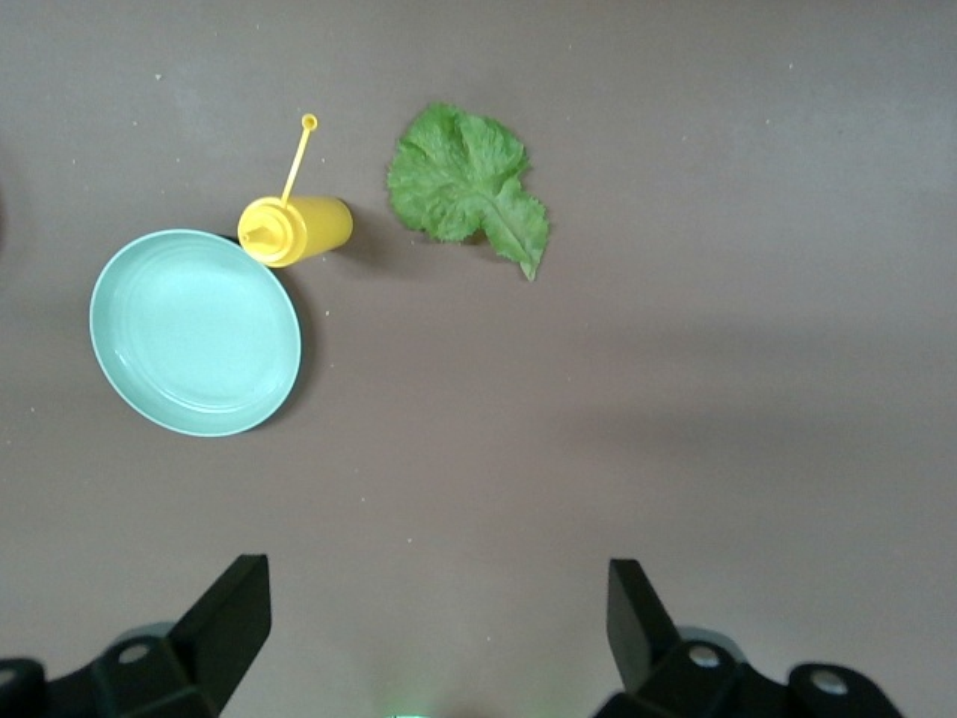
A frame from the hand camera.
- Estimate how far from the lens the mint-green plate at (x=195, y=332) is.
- ~55.5 centimeters
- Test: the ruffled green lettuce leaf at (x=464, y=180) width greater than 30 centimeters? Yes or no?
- no
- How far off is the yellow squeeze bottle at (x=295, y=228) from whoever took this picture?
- ~39.6 centimeters
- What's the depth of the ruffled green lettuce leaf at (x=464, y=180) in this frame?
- ~51.0 centimeters
